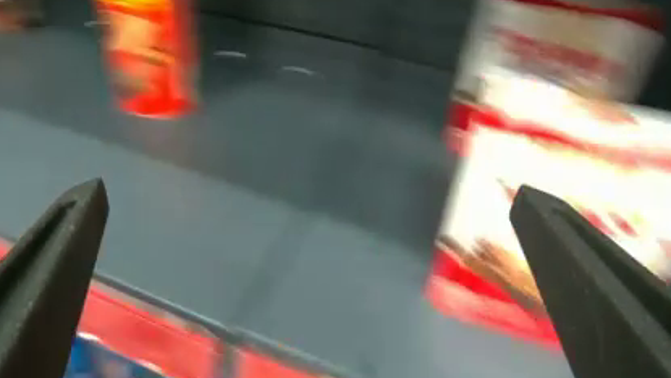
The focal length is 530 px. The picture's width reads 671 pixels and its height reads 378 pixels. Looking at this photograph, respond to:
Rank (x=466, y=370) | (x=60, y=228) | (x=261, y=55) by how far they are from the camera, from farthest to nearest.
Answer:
(x=261, y=55), (x=466, y=370), (x=60, y=228)

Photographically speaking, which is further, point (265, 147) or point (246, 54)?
point (246, 54)

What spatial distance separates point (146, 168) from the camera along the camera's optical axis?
41.3cm

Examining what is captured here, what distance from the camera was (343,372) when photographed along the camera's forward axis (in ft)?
0.987

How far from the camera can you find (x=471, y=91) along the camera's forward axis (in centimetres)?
43.1

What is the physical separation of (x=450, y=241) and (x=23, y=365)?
0.255m

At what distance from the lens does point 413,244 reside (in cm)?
37.7

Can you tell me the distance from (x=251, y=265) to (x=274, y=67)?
9.51 inches

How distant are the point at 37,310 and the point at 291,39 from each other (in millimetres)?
501

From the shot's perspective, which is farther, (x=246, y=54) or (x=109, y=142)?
(x=246, y=54)

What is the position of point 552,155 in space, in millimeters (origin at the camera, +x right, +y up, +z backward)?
(98, 15, -255)

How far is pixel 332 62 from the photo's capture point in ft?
1.732

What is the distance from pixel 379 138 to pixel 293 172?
8.4cm

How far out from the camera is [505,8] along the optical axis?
37.4 cm

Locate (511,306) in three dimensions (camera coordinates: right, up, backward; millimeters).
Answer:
(101, -69, -317)

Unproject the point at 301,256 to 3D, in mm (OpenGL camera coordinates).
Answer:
(-24, -47, -362)

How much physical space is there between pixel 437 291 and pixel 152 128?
279 mm

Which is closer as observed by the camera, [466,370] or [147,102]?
[466,370]

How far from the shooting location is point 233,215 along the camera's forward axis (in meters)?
0.384

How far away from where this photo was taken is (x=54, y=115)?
45.3cm

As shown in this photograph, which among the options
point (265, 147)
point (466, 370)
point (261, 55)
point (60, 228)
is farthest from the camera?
point (261, 55)

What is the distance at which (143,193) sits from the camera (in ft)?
1.291

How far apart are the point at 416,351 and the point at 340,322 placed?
4.8cm
